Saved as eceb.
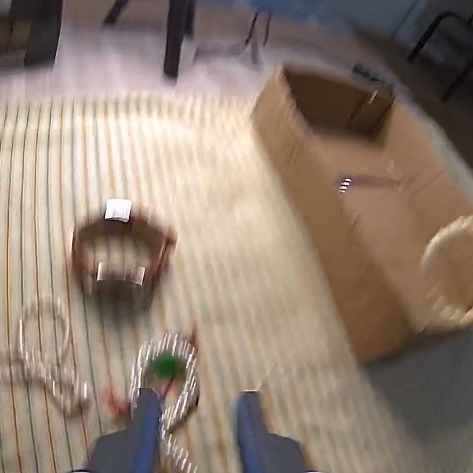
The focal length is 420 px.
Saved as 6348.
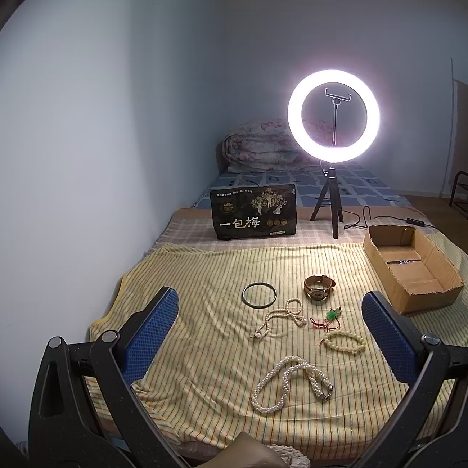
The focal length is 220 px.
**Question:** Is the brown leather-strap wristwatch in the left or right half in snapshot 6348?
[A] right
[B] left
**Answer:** A

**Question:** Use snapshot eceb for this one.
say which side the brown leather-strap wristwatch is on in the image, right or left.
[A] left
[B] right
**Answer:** A

